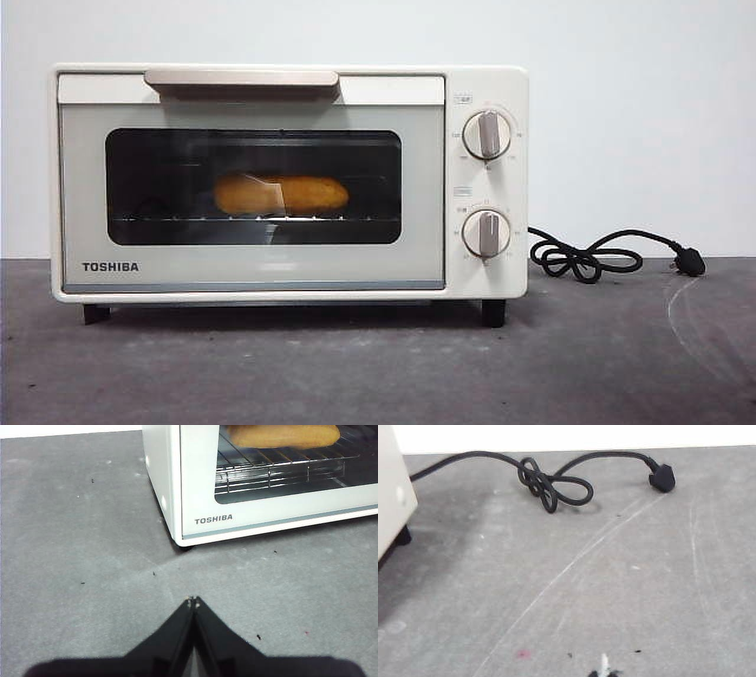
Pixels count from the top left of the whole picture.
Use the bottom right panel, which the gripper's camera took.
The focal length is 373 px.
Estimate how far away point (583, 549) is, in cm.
41.1
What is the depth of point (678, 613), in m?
0.323
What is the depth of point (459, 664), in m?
0.278
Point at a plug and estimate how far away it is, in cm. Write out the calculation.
Location: (661, 477)
Endpoints: (655, 471), (673, 488)
Size in the image = √((673 - 655)² + (488 - 471)²) = 25 px
True size ≈ 3.5 cm
Depth = focal length · true size / size in the image = 373 · 3.5 / 25 = 52.2 cm
